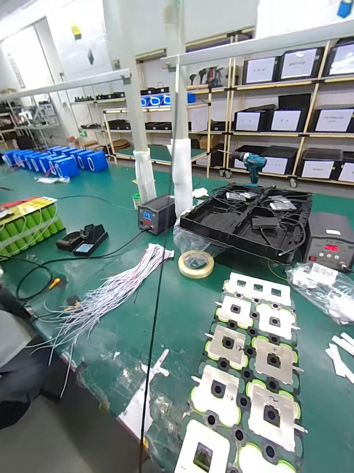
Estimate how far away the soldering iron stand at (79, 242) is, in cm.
83.5
